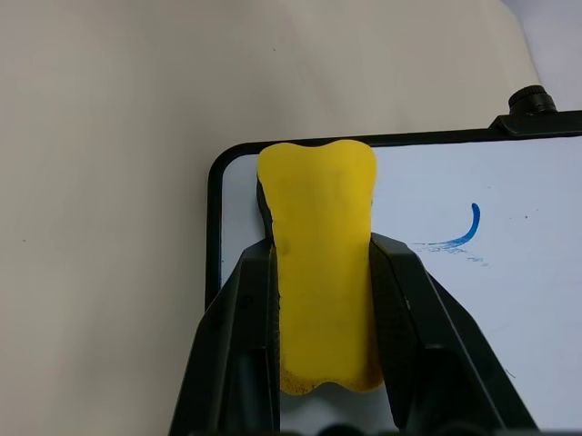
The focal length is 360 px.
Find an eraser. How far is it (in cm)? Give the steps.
Pixel: (317, 226)
Opposite edges: (316, 147), (326, 381)
Span in pixels = sqrt((326 - 316)^2 + (381 - 147)^2) = 234 px
True span: about 6.1 cm
Distance = focal length * true span / span in pixels = 360 * 6.1 / 234 = 9.4 cm
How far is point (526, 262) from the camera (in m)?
0.106
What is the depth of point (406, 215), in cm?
11.3
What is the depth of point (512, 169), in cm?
11.7
